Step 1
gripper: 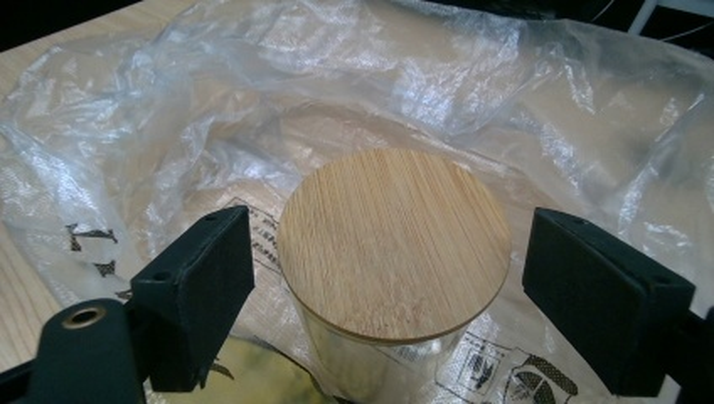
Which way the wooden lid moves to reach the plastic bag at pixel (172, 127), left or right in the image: left.
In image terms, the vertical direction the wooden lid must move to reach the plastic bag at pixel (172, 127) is up.
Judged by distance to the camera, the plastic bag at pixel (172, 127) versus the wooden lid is farther.
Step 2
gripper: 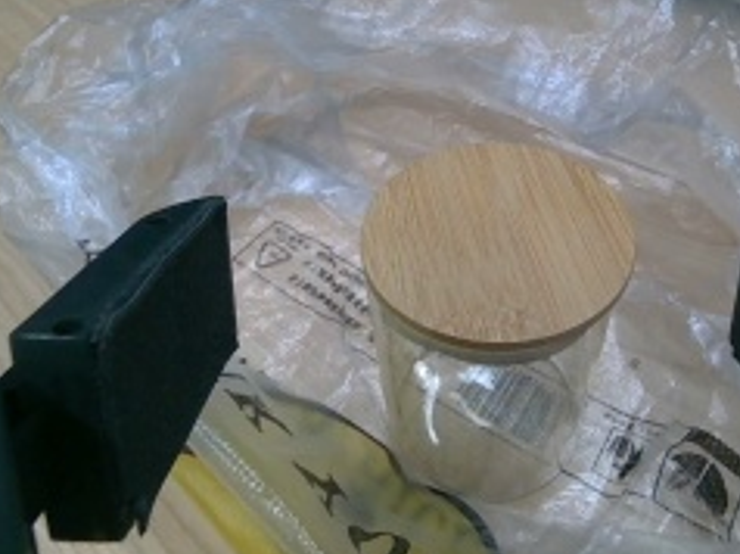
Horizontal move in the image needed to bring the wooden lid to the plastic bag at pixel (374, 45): left.
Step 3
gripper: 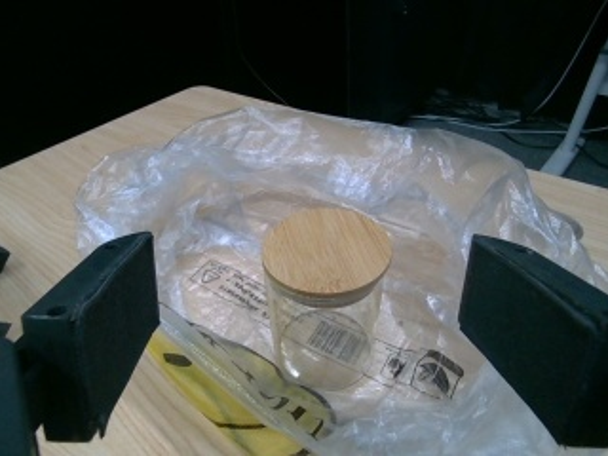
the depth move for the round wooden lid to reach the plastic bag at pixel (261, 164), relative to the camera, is farther
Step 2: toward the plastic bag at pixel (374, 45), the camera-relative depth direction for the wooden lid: farther
